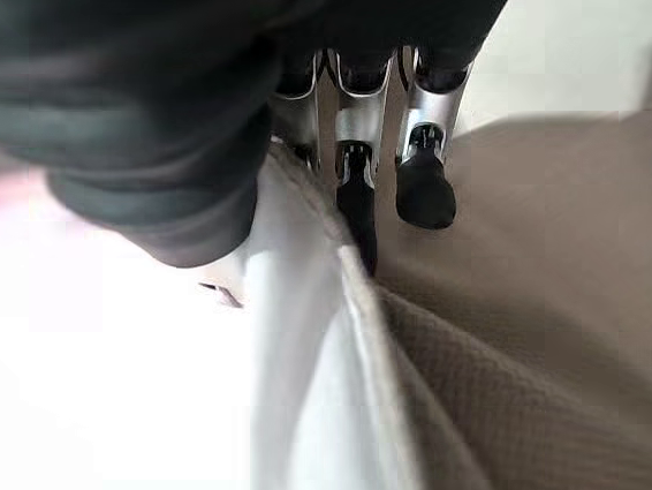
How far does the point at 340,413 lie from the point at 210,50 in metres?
0.064

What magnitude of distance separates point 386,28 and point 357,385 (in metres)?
0.068

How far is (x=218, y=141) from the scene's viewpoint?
6.0 centimetres

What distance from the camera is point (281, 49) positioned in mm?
66

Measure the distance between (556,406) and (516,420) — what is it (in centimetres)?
1.4

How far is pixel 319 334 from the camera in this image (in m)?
0.079

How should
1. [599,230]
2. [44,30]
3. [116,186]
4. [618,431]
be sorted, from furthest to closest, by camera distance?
[599,230] → [618,431] → [116,186] → [44,30]

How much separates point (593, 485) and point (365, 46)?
10.5 centimetres

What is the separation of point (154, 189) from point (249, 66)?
0.026 m

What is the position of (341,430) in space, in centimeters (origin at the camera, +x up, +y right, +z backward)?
(-3.5, 0.3, -6.7)

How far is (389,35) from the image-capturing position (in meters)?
0.074

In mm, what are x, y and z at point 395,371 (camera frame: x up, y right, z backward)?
(-24, 13, -69)

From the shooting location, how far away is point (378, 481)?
2.37 inches

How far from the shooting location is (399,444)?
0.061 meters

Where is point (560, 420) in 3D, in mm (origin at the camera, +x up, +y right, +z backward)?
(-41, 54, -86)

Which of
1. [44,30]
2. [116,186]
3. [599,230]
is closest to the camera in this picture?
[44,30]

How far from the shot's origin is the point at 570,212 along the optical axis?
19.2cm

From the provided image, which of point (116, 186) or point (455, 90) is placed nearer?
point (116, 186)

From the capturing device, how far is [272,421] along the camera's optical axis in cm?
8.6

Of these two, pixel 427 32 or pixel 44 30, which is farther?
pixel 427 32

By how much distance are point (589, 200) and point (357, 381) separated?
0.616ft

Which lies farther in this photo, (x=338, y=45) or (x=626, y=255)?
(x=626, y=255)

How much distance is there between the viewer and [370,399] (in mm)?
66
